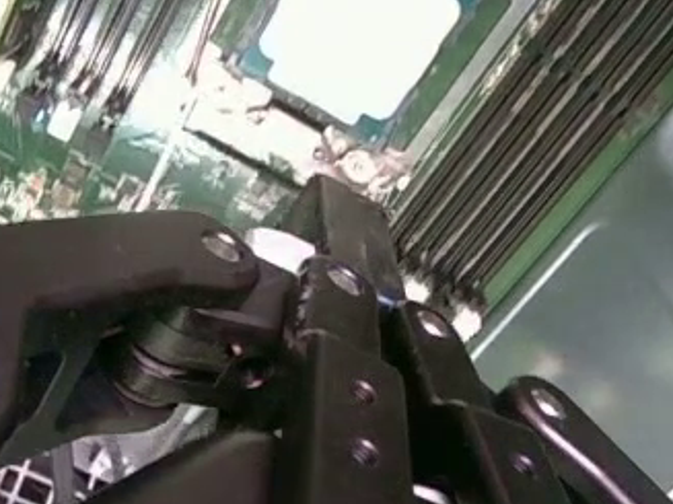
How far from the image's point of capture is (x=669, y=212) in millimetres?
227

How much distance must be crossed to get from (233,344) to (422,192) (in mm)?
153

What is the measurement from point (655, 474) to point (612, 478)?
0.09m

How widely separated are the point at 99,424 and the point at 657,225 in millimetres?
176

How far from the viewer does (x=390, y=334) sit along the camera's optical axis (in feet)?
0.41

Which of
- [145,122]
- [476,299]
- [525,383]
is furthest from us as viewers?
[476,299]

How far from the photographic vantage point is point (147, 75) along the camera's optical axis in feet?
0.77

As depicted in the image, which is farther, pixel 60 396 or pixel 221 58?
pixel 221 58

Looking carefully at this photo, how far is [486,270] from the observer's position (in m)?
0.27

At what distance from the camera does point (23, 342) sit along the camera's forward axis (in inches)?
3.00

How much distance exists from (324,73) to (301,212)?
0.08 meters

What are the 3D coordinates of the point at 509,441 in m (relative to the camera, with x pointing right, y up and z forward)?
(0.021, -0.023, 0.099)

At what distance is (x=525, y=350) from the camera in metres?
0.26

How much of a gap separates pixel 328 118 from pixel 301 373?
155 millimetres

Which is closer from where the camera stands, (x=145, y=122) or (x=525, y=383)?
(x=525, y=383)

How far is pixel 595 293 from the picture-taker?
0.781ft

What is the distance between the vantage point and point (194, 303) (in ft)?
0.34

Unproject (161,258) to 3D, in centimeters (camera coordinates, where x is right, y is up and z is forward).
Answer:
(-2.2, -0.1, 10.2)

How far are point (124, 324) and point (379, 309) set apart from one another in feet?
0.14

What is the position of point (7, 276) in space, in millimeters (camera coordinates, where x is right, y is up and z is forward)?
(-34, -3, 82)

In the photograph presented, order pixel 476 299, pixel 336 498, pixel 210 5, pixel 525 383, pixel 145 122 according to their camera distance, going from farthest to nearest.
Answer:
pixel 476 299 > pixel 145 122 > pixel 210 5 > pixel 525 383 > pixel 336 498

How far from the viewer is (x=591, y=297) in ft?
0.79

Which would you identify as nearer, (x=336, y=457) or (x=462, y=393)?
(x=336, y=457)
